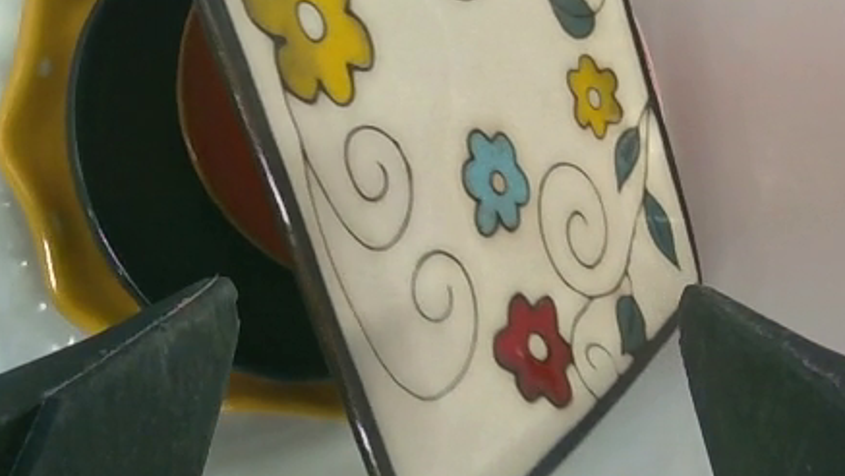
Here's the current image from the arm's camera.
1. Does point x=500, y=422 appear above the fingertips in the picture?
no
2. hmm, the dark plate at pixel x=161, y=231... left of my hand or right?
left
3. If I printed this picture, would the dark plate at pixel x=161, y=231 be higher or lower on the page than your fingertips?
higher
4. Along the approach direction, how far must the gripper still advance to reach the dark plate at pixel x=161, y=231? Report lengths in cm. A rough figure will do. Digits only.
5
